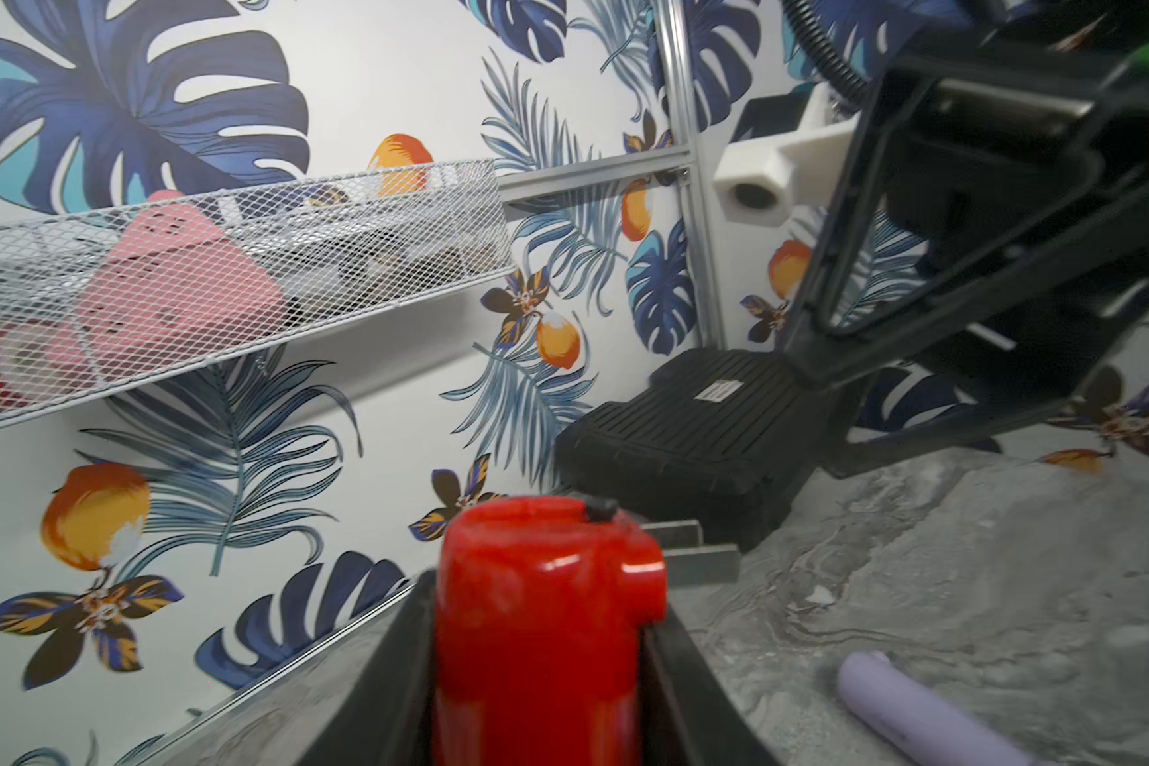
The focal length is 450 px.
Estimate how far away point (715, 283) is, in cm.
77.6
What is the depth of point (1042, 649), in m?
0.31
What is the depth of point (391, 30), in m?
0.50
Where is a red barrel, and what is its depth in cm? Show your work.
Pixel: (552, 585)
Opposite edges: (435, 630), (638, 635)
Apparent size = sqrt((638 - 435)^2 + (635 - 630)^2) = 203 px
Real size ≈ 3.2 cm
Distance = focal length * real size / apparent size = 450 * 3.2 / 203 = 7.1 cm
